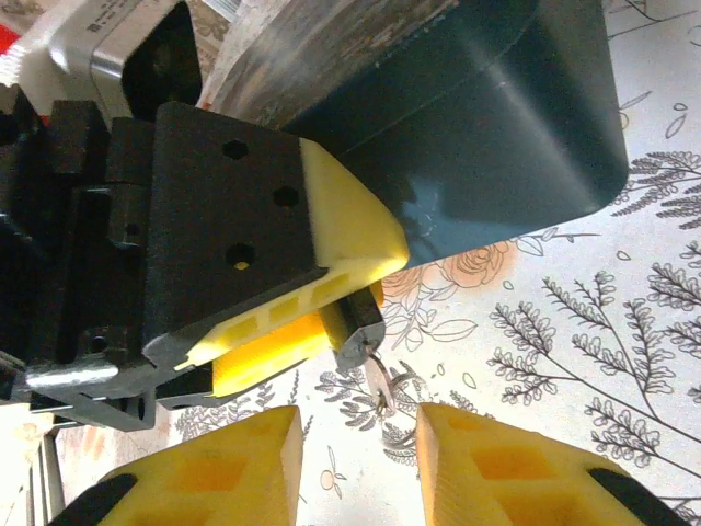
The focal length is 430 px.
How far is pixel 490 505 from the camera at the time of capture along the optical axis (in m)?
0.06

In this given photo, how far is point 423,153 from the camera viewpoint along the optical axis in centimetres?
10.8

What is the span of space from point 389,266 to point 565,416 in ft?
0.23

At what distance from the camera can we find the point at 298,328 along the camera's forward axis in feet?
0.43

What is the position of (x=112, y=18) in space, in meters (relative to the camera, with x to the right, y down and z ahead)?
(-0.071, -0.072, 0.124)

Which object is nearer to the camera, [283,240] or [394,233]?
[283,240]

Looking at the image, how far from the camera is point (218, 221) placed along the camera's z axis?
0.09m

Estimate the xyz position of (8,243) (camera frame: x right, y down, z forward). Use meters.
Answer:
(-0.063, -0.003, 0.077)

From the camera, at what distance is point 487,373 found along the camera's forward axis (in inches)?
5.85

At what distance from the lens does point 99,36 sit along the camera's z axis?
0.12 m

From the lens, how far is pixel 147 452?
1.091 feet

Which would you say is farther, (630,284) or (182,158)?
(630,284)

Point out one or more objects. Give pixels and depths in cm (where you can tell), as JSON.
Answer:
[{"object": "padlock", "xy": [379, 385]}, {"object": "blue tin", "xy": [505, 122], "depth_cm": 9.6}]

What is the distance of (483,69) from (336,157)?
4.4 cm

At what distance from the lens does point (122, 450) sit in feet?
1.22

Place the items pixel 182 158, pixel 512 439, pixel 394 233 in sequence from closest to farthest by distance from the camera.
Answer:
pixel 512 439, pixel 182 158, pixel 394 233

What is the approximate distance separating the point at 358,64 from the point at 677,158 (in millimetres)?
102

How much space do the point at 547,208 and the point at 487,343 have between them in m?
0.06
